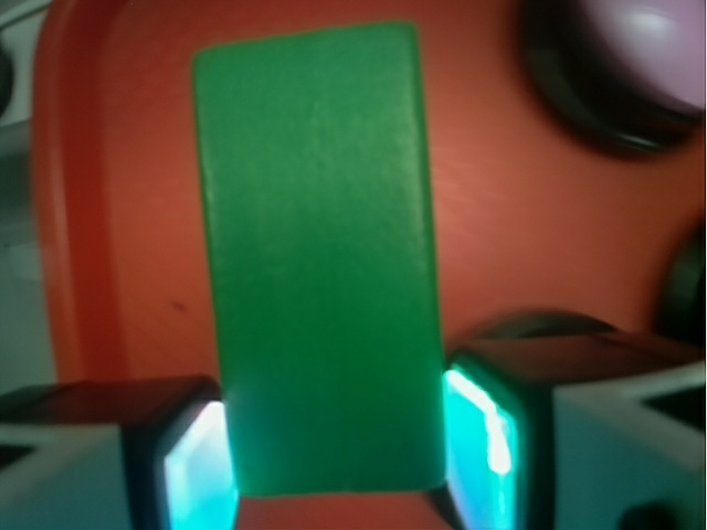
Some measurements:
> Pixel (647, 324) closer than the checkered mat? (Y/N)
Checkered mat not visible.
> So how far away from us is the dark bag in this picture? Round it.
Not visible.
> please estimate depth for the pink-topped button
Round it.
Roughly 0.09 m.
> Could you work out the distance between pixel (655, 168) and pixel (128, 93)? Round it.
Roughly 0.19 m.
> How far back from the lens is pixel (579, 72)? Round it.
Roughly 0.10 m.
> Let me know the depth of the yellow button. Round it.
Not visible.
